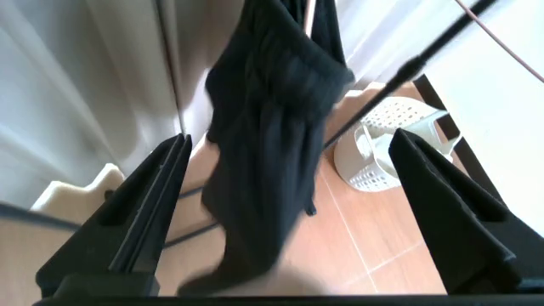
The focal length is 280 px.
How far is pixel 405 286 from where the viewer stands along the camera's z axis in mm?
1217

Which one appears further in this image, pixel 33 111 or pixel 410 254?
pixel 410 254

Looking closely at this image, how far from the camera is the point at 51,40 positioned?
1.552 ft

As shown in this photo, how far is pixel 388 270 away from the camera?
1227mm

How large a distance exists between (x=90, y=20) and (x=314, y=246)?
1094 mm

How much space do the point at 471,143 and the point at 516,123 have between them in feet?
0.76

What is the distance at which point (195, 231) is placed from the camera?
3.643 ft

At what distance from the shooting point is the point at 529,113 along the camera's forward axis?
116.4 cm

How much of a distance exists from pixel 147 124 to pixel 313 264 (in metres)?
0.86

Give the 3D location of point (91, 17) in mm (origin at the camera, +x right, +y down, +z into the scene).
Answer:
(-313, -238, 471)

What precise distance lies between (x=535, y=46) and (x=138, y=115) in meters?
1.50

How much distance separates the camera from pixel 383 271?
1.22 meters

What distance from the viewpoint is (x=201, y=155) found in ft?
4.03

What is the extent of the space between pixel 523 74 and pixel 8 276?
211.7 cm

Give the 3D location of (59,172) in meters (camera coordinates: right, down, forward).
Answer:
(-0.712, 0.064, 0.909)

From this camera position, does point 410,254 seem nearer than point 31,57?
No

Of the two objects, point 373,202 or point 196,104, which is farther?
point 373,202

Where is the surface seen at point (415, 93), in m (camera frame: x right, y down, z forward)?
(0.839, -0.353, 1.586)

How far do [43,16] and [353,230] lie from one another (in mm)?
1256

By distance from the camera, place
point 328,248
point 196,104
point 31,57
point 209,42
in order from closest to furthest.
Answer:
1. point 31,57
2. point 209,42
3. point 196,104
4. point 328,248

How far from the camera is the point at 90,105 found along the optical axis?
67.5cm

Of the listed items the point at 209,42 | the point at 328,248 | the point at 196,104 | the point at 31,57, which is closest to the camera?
the point at 31,57

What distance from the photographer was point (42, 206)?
1.01 meters
